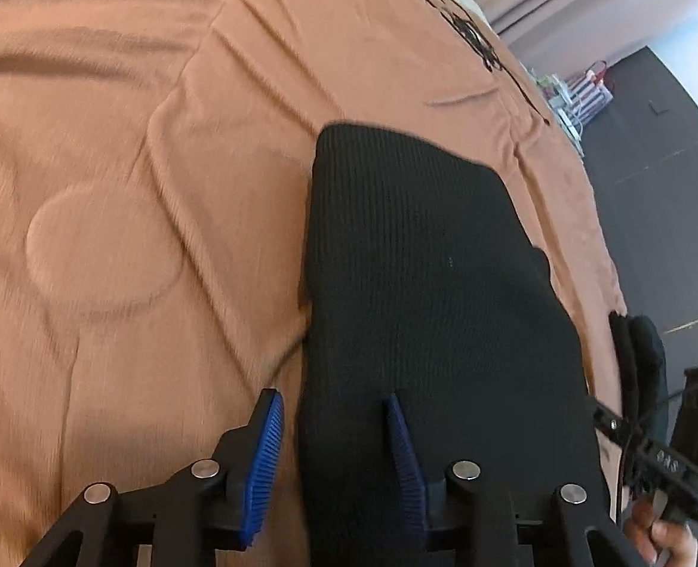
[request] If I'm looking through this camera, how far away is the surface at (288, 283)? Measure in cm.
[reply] 13.7 centimetres from the camera.
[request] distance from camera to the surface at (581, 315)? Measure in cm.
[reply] 33.5 centimetres from the camera.
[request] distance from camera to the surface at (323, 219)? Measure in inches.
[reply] Roughly 5.4 inches.
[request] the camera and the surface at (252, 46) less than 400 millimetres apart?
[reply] yep
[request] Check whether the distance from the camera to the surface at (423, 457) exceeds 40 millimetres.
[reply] yep
